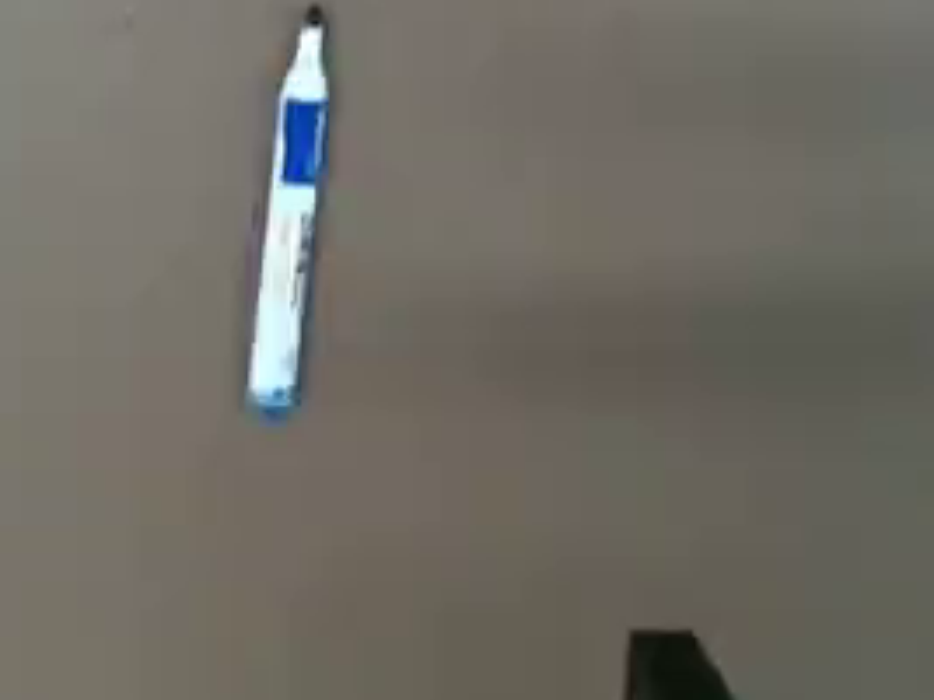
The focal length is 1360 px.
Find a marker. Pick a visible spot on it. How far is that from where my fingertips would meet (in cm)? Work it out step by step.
Where the fingertips would meet: at (235, 648), depth ≈ 15.6 cm
Marker: at (306, 99), depth ≈ 44.3 cm
Forward = object depth − fingertip depth = 44.3 − 15.6 = 28.7 cm
Right of the fingertips ≈ 0.8 cm
Down from the fingertips ≈ -8.6 cm
Total distance = √(forward² + right² + down²) = √(28.7² + 0.8² + (-8.6)²) = 30.0 cm
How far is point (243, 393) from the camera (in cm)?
46.7
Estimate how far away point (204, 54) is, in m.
0.448
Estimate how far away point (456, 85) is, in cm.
44.8
